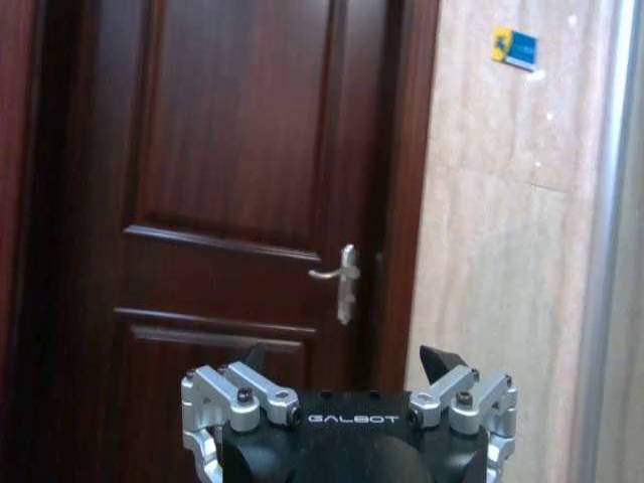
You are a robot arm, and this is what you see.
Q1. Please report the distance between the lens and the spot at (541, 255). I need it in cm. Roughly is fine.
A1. 83

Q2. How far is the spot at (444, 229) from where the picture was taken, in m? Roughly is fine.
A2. 0.77

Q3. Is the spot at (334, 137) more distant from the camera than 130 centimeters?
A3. Nope

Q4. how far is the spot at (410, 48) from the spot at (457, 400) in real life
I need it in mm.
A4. 740

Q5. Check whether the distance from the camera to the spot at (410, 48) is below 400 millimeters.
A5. Nope

